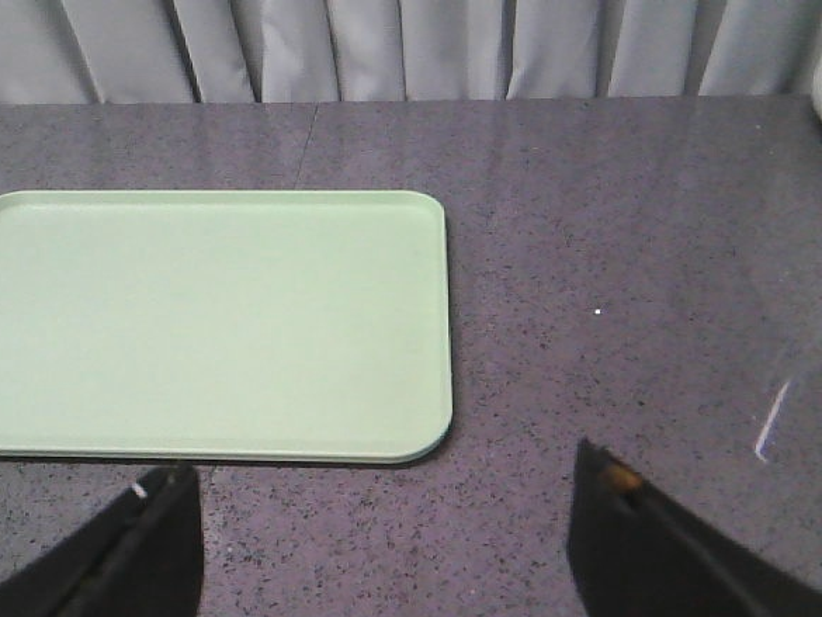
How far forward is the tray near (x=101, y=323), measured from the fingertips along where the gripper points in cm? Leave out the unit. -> 33.0
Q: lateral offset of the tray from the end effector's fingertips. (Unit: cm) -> left by 18.1
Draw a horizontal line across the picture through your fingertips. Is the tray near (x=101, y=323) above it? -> yes
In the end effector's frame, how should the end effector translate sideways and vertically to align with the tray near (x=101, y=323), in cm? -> left by 18.1, down by 9.2
